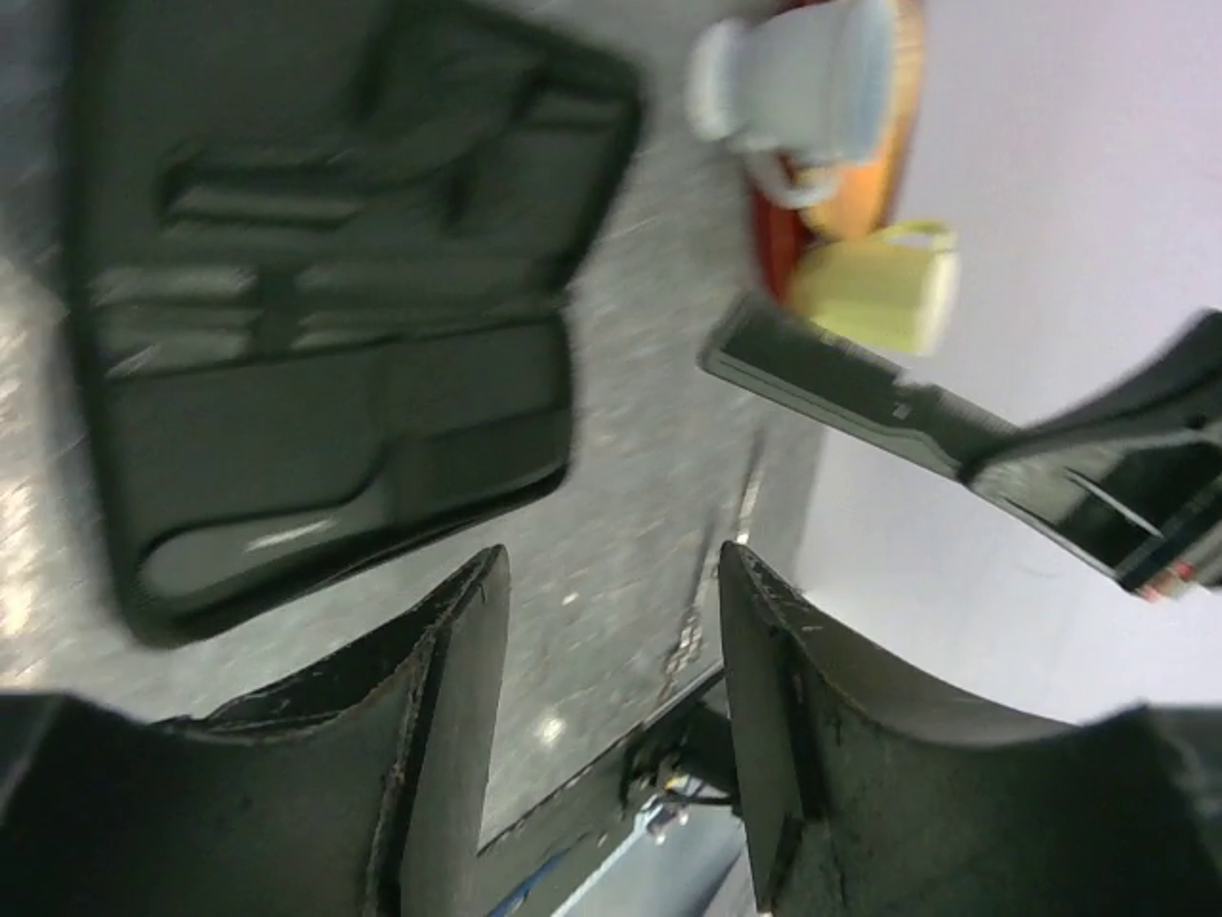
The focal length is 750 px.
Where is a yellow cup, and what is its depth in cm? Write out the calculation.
Position in the image: (879, 287)
Edge pixels: (802, 263), (955, 297)
Size in pixels = √((955 − 802)² + (297 − 263)²) = 157 px
Real size ≈ 12.6 cm
Depth = focal length × real size / size in pixels = 750 × 12.6 / 157 = 60.2 cm
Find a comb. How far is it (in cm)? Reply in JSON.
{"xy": [841, 392], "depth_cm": 26.4}
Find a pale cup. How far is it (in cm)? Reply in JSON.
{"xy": [802, 79], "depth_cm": 38.7}
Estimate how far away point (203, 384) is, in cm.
23.1
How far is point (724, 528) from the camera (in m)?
0.652
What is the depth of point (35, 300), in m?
0.196
